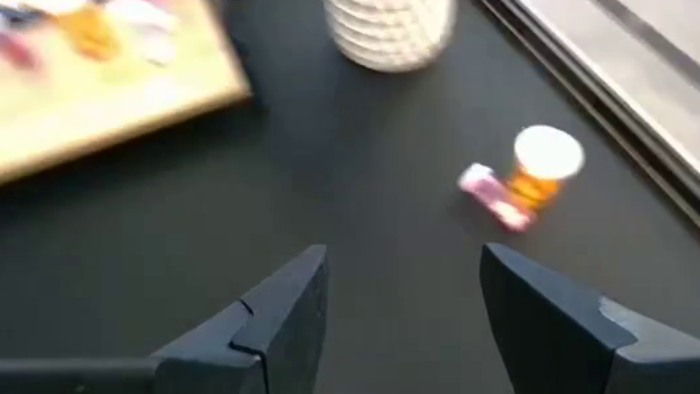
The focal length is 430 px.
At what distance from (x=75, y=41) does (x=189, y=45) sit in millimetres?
113

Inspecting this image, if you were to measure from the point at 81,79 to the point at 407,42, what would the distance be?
0.336m

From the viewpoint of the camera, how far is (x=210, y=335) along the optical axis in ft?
0.213

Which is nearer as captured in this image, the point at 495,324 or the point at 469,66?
the point at 495,324

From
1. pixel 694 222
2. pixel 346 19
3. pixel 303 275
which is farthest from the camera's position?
pixel 346 19

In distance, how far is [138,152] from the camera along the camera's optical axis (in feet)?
1.507

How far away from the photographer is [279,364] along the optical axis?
0.067 m

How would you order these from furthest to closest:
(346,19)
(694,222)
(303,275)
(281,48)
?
(281,48)
(346,19)
(694,222)
(303,275)

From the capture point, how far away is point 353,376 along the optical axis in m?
0.327

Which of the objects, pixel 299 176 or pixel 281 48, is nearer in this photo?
pixel 299 176

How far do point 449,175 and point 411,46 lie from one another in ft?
0.464

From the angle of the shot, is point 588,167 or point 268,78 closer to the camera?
point 588,167

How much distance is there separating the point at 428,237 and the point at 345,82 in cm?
20.0

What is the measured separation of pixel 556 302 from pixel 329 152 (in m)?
0.367

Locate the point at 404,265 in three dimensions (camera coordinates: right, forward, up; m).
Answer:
(0.047, 0.363, -0.058)

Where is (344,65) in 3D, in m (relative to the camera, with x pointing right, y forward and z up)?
(-0.006, 0.483, 0.147)

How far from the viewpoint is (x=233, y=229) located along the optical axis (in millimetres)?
402

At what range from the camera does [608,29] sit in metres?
1.568

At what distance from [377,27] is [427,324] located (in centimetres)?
27.7

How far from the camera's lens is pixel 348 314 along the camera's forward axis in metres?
0.350

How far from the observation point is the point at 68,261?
1.337 feet

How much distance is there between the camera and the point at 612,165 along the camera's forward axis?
383 mm

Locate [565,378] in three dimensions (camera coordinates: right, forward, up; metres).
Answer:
(0.035, 0.068, -0.030)
